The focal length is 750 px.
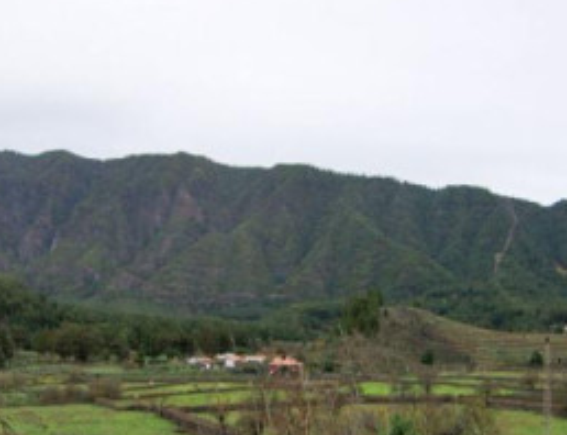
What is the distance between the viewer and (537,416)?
36.7 m

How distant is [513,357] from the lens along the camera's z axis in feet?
258

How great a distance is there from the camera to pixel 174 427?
34345mm

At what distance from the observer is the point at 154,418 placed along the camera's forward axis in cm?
3764

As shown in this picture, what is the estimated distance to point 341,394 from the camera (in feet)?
25.3

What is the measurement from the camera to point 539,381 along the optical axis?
5125 centimetres

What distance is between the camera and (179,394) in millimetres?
47300

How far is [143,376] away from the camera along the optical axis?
62329 mm

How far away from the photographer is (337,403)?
290 inches
